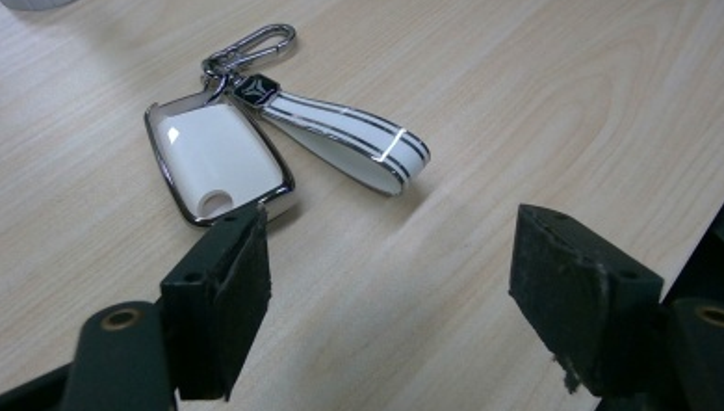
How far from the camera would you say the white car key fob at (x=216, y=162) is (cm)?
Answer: It's about 14.6 centimetres away.
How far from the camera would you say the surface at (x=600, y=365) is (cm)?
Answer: It's about 6.9 centimetres away.
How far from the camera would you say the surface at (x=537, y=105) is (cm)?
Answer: It's about 17.4 centimetres away.
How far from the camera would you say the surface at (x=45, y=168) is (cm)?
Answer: It's about 16.5 centimetres away.
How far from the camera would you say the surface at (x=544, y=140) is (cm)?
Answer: It's about 16.5 centimetres away.
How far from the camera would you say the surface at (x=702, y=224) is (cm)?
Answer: It's about 14.5 centimetres away.
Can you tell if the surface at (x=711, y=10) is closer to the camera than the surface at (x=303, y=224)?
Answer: no
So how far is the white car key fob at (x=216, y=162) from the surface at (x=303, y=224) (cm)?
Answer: It's about 3.9 centimetres.
